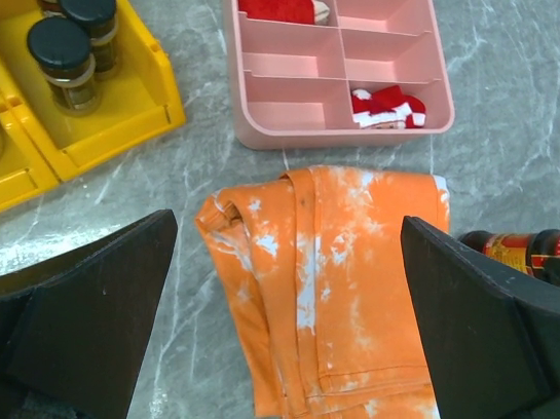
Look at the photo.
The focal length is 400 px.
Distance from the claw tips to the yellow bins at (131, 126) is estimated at 26cm.
